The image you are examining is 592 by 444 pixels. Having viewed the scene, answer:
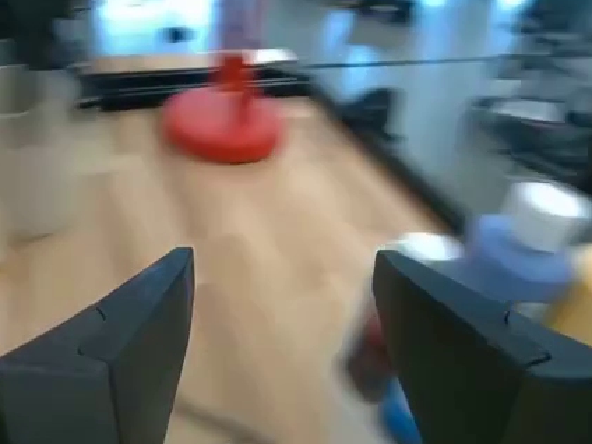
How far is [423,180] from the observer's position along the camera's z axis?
1.667 ft

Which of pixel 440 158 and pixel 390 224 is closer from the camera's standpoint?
pixel 390 224

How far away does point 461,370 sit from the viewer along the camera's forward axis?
0.247 feet

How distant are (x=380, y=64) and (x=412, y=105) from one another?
619 millimetres

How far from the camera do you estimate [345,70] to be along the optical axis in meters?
3.095

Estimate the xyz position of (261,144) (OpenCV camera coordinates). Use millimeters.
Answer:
(-39, -87, 505)

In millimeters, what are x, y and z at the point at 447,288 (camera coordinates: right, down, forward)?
(28, 12, 87)

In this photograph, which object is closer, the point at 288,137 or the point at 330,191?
the point at 330,191

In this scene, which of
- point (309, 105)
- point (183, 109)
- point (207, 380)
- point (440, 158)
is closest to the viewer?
point (207, 380)

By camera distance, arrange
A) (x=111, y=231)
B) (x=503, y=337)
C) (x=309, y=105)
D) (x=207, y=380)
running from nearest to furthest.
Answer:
(x=503, y=337), (x=207, y=380), (x=111, y=231), (x=309, y=105)

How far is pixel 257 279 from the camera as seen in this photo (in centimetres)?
37.5

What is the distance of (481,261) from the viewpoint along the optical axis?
0.772 ft

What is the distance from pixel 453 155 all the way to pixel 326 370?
2.254m

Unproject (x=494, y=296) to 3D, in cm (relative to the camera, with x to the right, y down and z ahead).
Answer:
(9.7, 3.7, 23.3)

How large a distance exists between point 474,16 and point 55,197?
16.394ft

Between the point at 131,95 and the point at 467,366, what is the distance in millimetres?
562

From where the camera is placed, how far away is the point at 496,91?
9.085ft

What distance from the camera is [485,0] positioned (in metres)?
4.732

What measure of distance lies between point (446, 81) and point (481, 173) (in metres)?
1.149

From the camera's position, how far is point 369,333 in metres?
0.267

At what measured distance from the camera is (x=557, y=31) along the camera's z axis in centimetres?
335.9

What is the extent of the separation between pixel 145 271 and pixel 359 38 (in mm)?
3911

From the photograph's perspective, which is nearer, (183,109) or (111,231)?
(111,231)
